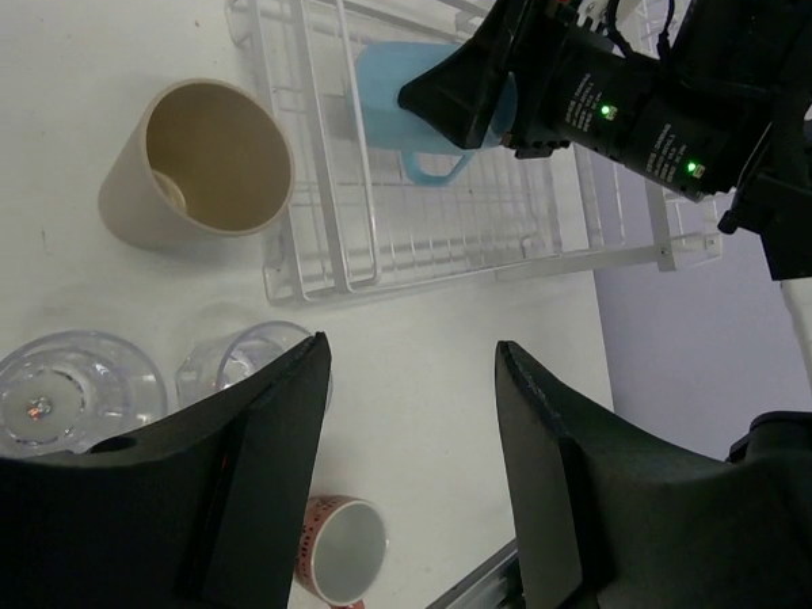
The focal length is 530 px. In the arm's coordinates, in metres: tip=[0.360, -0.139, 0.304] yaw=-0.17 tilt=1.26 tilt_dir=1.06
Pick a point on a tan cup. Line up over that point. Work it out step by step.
Tan cup: at (199, 174)
Going straight down, the gripper lands at: (104, 381)
Offset right in the image ≈ 0.028 m
Offset up in the image ≈ 0.144 m
Image right, in the arm's axes = (cos(yaw), sin(yaw)) = (cos(-0.17), sin(-0.17)) = (0.986, -0.169)
Image up, in the arm's axes = (-sin(yaw), cos(yaw)) = (0.169, 0.986)
Move = offset right × image right + offset up × image up = 0.028 × (0.986, -0.169) + 0.144 × (0.169, 0.986) = (0.052, 0.137) m
Target = tip + move = (0.360, -0.139) + (0.052, 0.137) = (0.412, -0.002) m
Length of the move = √(0.052² + 0.137²) = 0.147 m
Lined up before the move (within 0.02 m)? 0.147 ≥ 0.02, so no
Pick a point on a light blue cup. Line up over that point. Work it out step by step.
Light blue cup: at (387, 65)
Going straight down, the gripper lands at: (104, 381)
Offset right in the image ≈ 0.113 m
Offset up in the image ≈ 0.226 m
Image right, in the arm's axes = (cos(yaw), sin(yaw)) = (cos(-0.17), sin(-0.17)) = (0.986, -0.169)
Image up, in the arm's axes = (-sin(yaw), cos(yaw)) = (0.169, 0.986)
Move = offset right × image right + offset up × image up = 0.113 × (0.986, -0.169) + 0.226 × (0.169, 0.986) = (0.150, 0.204) m
Target = tip + move = (0.360, -0.139) + (0.150, 0.204) = (0.510, 0.065) m
Length of the move = √(0.150² + 0.204²) = 0.253 m
Lined up before the move (within 0.02 m)? 0.253 ≥ 0.02, so no
